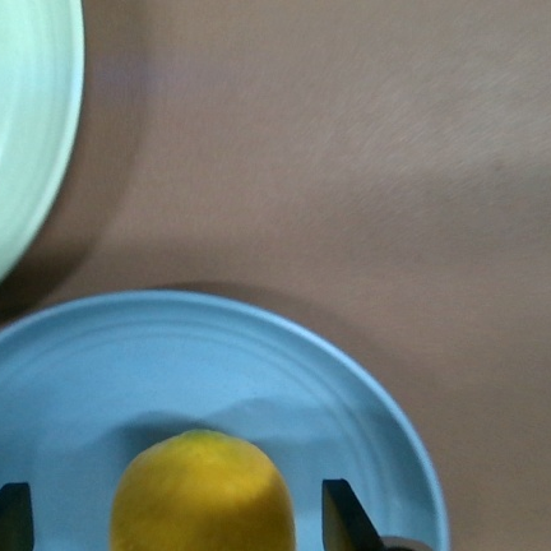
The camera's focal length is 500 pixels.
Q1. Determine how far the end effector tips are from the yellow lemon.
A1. 2.7 cm

